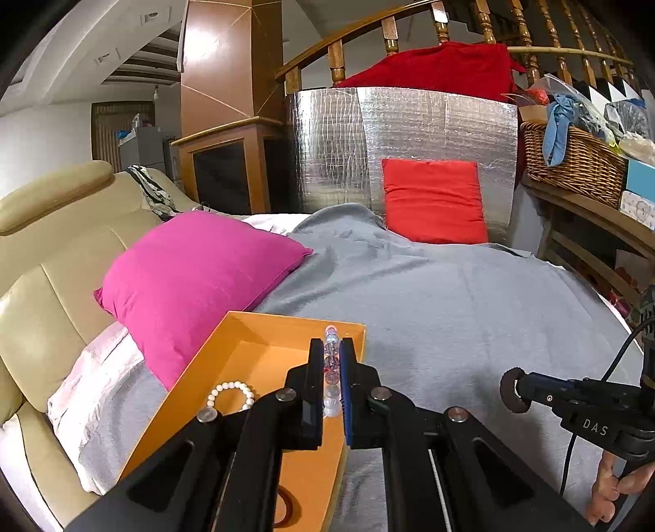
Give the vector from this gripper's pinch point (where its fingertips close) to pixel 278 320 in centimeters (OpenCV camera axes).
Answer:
(-6.6, 1.8, 20.7)

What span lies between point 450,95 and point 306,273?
0.953 m

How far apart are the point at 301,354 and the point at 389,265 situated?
0.334 m

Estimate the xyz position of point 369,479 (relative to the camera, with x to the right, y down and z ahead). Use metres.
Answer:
(0.043, 0.199, 0.193)

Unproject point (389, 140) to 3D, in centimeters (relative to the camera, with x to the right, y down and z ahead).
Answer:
(26.1, -58.6, 91.3)

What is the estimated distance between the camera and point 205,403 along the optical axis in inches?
10.85

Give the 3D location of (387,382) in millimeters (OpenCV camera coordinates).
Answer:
(80, 132, 305)

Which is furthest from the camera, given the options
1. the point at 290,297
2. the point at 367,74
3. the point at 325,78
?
the point at 325,78

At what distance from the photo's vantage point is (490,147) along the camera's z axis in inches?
31.11

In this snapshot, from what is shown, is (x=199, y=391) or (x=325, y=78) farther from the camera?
(x=325, y=78)

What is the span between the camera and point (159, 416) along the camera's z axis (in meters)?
0.205

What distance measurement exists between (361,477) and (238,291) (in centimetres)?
32.6

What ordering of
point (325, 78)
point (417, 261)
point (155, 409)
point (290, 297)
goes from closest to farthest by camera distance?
point (155, 409), point (290, 297), point (417, 261), point (325, 78)

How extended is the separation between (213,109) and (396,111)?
2.473ft

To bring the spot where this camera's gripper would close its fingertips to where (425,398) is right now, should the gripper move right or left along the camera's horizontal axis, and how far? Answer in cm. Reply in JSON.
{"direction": "right", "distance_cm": 12.2}

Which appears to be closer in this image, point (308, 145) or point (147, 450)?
point (147, 450)

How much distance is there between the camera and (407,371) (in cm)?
31.6

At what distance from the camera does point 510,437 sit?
190 millimetres

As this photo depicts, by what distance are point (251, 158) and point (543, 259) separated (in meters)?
1.417

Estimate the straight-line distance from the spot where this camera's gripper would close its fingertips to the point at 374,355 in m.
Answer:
0.241

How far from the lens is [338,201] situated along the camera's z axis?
3.628 feet

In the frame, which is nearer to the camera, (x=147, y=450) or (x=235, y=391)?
(x=147, y=450)

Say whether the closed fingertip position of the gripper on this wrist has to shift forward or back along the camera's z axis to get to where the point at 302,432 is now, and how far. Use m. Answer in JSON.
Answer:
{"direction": "back", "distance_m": 0.063}

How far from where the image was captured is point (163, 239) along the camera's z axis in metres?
0.443

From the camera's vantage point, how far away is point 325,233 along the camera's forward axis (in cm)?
67.0

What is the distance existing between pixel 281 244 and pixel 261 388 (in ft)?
1.012

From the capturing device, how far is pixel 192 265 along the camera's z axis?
396 mm
